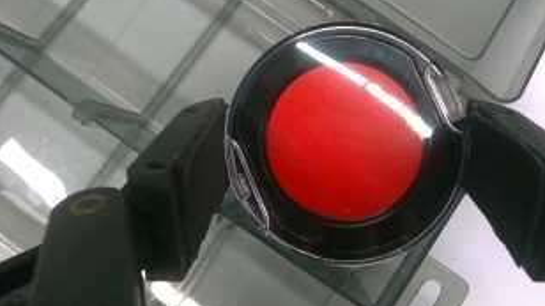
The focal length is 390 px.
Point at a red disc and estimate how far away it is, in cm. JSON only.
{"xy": [347, 130], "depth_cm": 8.6}
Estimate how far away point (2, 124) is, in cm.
13.8
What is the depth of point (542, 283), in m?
0.14
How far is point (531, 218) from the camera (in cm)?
7.0
